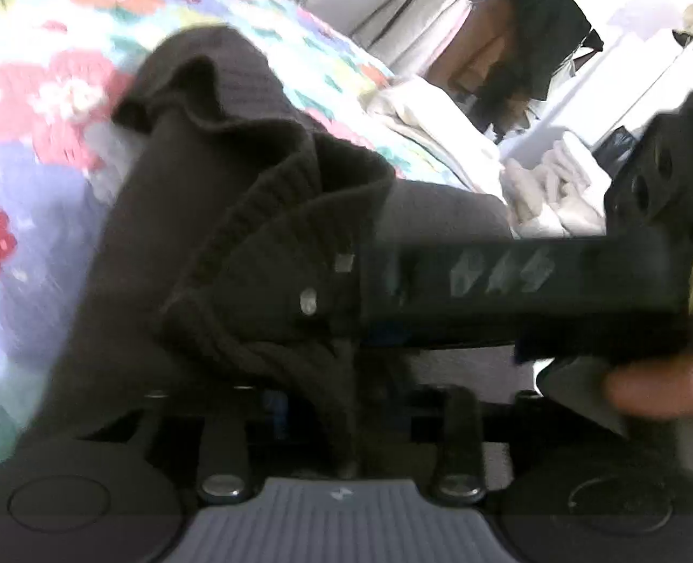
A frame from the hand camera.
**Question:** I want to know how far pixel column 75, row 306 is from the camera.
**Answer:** 14.6 cm

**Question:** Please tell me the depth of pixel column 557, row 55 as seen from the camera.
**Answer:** 93.1 cm

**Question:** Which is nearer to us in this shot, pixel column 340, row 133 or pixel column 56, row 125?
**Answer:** pixel column 56, row 125

